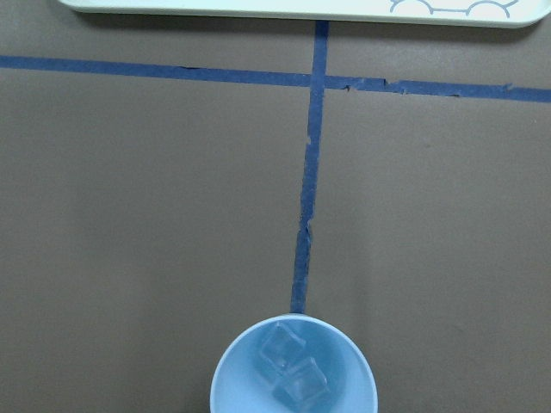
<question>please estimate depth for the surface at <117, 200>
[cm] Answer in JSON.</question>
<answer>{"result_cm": 29}</answer>
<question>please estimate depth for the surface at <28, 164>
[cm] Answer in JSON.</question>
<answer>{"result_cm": 29}</answer>
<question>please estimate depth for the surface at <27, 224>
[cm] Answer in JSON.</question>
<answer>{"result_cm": 29}</answer>
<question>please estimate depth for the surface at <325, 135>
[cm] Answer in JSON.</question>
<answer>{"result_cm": 28}</answer>
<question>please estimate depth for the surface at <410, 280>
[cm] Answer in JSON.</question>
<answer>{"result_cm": 27}</answer>
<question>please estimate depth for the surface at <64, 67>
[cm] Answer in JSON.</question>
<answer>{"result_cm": 30}</answer>
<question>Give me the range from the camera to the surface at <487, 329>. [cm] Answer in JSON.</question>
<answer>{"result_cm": 26}</answer>
